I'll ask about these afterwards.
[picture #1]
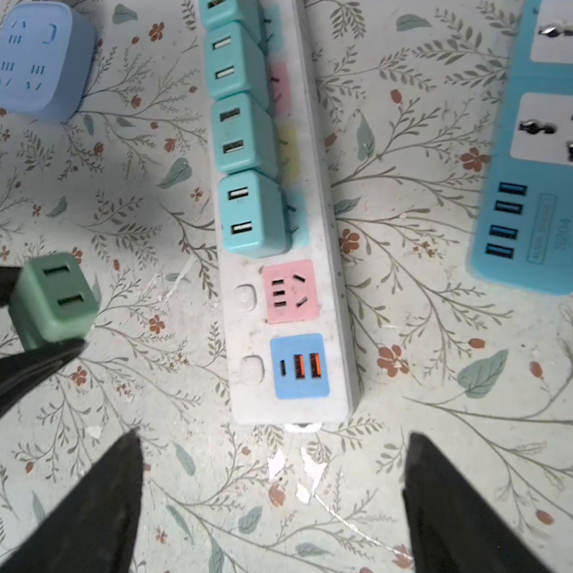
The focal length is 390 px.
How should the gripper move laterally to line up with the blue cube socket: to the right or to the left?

left

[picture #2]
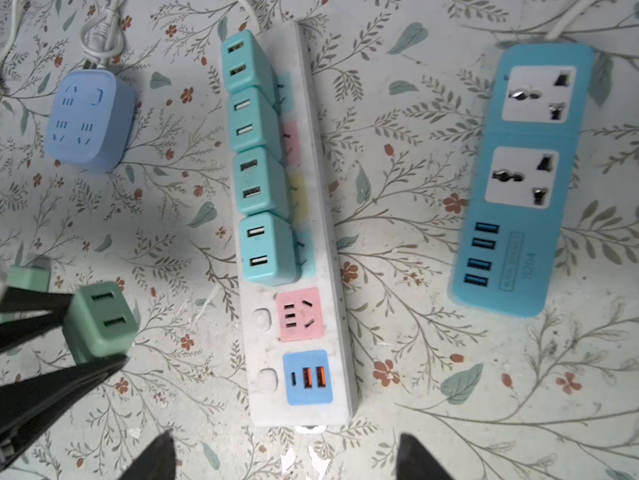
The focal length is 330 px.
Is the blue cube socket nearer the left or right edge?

left

